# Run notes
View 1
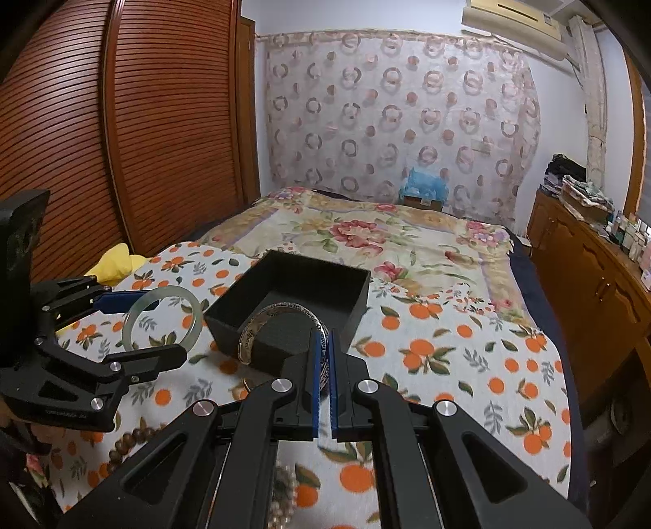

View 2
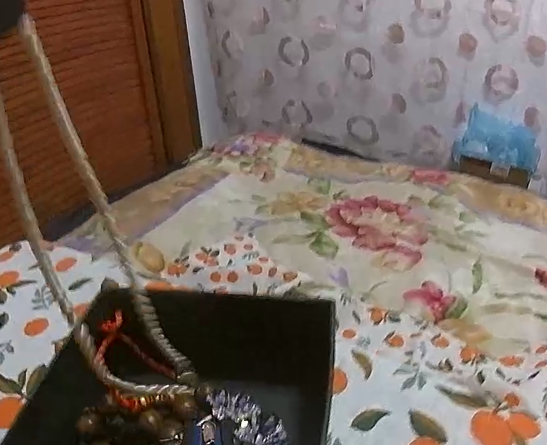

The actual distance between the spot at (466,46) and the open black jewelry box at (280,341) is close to 73.1 in.
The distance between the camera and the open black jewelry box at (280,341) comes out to 8.4 in.
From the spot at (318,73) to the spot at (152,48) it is 38.3 in.
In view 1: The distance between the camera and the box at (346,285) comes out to 11.1 in.
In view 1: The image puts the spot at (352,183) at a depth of 79.7 in.
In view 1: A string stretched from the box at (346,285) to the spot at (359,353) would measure 3.1 in.
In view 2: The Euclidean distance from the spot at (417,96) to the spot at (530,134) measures 20.5 in.
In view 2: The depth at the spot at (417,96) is 72.2 in.
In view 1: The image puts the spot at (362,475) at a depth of 5.8 in.
